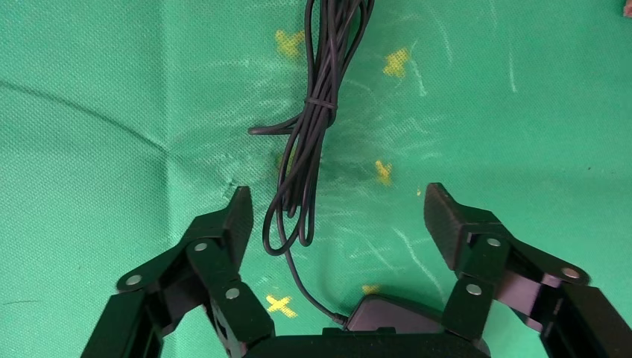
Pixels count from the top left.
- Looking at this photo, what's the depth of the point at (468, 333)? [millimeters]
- 73 mm.
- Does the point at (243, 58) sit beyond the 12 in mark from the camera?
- Nope.
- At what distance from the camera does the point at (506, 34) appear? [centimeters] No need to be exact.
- It's about 17 cm away.
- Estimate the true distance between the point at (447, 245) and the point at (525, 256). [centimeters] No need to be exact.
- Somewhere around 3 cm.
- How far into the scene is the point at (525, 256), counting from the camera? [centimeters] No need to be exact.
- I'd say 10 cm.
